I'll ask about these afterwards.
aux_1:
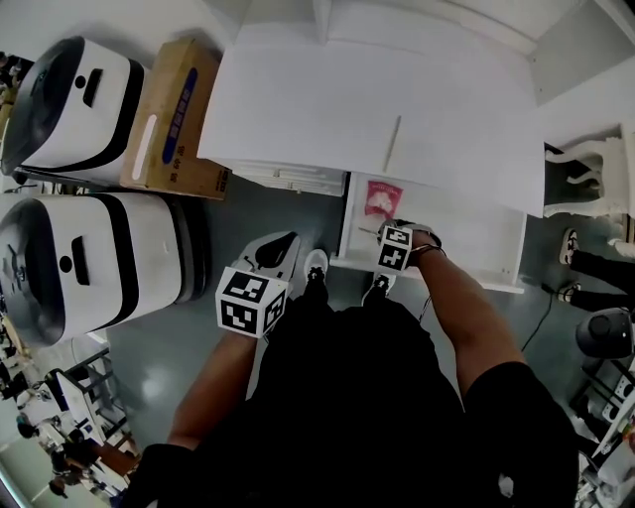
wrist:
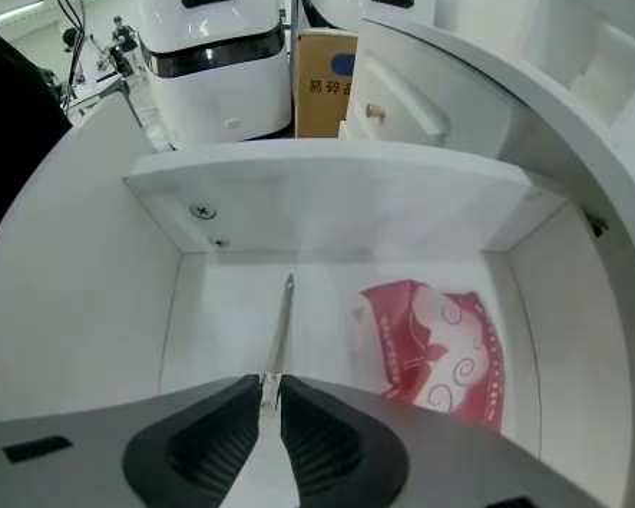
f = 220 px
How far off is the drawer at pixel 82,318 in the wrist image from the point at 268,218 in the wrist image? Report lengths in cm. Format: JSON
{"answer_cm": 11.1}

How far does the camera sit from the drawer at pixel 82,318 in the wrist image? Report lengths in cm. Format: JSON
{"answer_cm": 5.7}

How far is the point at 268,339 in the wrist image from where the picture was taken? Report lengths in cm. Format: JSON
{"answer_cm": 13.0}

